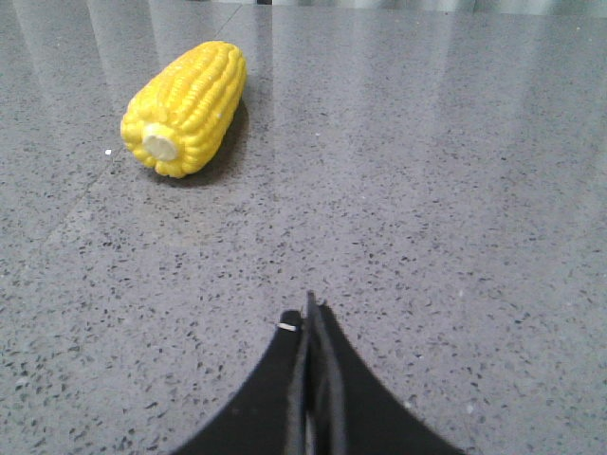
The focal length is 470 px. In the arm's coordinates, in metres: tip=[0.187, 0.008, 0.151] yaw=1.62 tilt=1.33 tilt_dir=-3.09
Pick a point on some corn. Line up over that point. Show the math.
Corn: pixel (188, 106)
Where the gripper would land: (314, 444)
Offset right in the picture ≈ -0.061 m
Offset up in the picture ≈ 0.153 m
Picture right, in the arm's axes = (cos(yaw), sin(yaw)) = (cos(1.62), sin(1.62)) = (-0.049, 0.999)
Picture up, in the arm's axes = (-sin(yaw), cos(yaw)) = (-0.999, -0.049)
Move = offset right × picture right + offset up × picture up = -0.061 × (-0.049, 0.999) + 0.153 × (-0.999, -0.049) = (-0.150, -0.068) m
Goal = tip + move = (0.187, 0.008) + (-0.150, -0.068) = (0.037, -0.060) m
Distance to move = √((-0.150)² + (-0.068)²) = 0.165 m
Lined up before the move (within 0.02 m)? 0.165 ≥ 0.02, so no
